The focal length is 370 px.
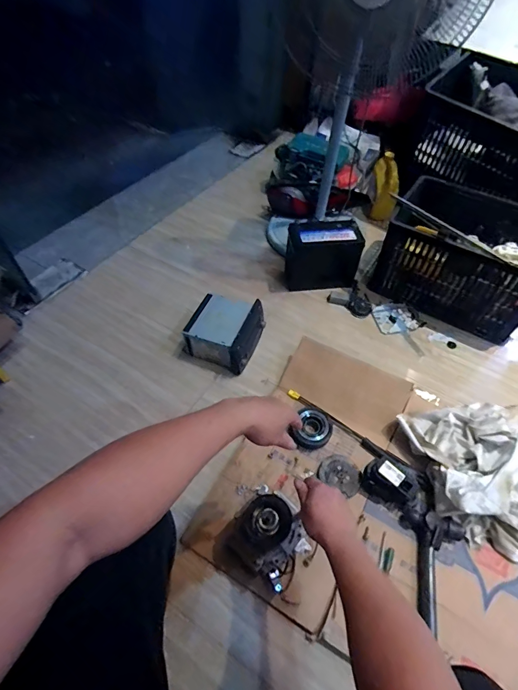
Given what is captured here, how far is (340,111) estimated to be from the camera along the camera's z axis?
1.190 m

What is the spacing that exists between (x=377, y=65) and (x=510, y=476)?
6.089 feet

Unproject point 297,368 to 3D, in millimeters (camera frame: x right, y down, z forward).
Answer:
(112, 69, 1064)

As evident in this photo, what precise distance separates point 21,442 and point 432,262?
4.151ft

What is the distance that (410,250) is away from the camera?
1.171 meters

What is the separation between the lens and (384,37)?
164.6 cm

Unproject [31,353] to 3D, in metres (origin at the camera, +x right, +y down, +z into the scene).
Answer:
(-0.649, 0.024, 1.044)

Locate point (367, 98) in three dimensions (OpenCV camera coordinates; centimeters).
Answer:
(54.3, -123.3, 183.0)

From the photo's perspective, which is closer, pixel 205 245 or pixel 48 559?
pixel 48 559

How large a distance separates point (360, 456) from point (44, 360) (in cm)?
91.6

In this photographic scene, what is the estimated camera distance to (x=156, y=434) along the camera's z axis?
1.309 feet

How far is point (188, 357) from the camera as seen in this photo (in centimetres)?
110.6

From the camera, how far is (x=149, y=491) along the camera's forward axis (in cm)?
36.4

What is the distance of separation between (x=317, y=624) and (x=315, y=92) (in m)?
2.195

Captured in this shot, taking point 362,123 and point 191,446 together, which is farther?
point 362,123

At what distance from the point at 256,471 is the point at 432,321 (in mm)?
793

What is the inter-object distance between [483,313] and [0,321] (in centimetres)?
139.0

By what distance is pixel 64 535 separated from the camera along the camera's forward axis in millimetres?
308

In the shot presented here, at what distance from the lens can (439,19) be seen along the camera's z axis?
165.9 centimetres

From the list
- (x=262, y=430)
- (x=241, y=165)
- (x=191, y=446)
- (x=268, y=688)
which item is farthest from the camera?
(x=241, y=165)

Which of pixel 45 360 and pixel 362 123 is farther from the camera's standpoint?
pixel 362 123

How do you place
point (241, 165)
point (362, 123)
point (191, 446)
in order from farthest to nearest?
point (241, 165), point (362, 123), point (191, 446)

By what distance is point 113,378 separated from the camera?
107.7 centimetres
